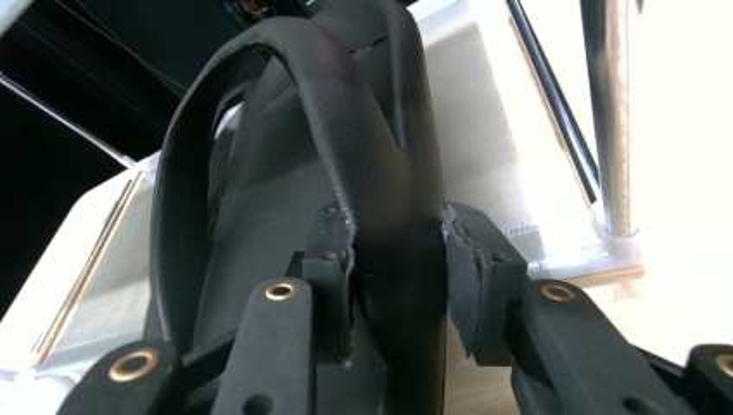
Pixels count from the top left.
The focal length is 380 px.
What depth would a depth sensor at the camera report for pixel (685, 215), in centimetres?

14.2 centimeters

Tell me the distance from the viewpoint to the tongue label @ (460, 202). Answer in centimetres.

no tongue label in this image

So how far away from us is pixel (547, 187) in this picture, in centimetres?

17.6 centimeters

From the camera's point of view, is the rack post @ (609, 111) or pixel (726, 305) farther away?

pixel (726, 305)

